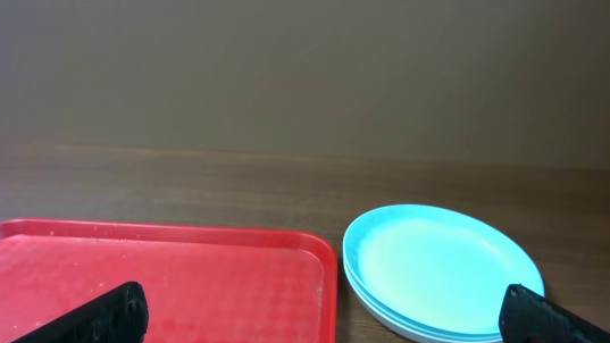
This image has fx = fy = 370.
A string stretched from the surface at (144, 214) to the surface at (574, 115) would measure 61.6 cm.
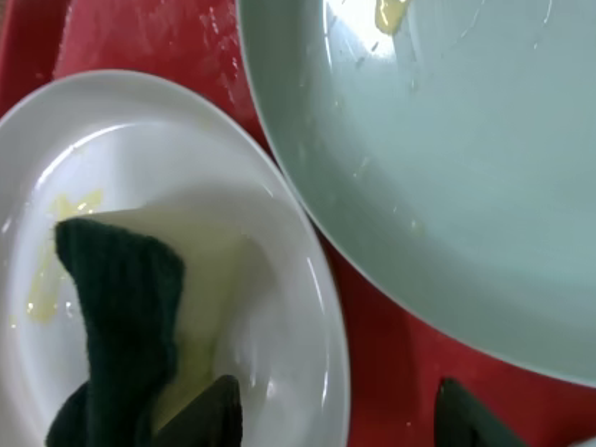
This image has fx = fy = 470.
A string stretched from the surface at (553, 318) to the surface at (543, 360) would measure 1.2 cm.
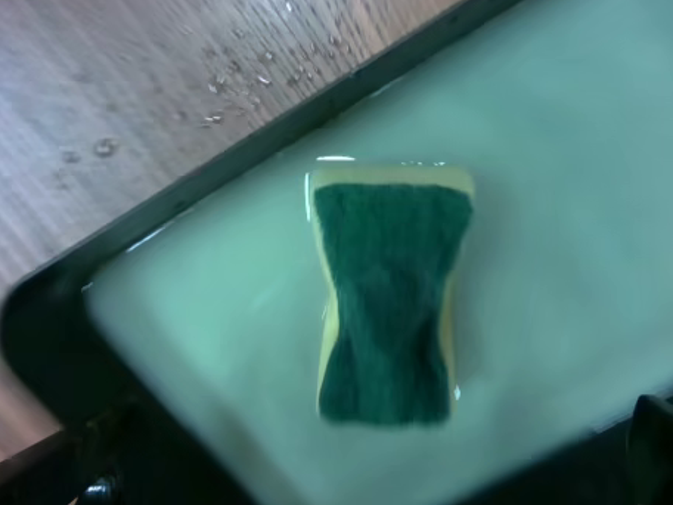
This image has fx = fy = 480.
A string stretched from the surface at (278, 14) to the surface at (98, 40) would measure 6.2 cm.
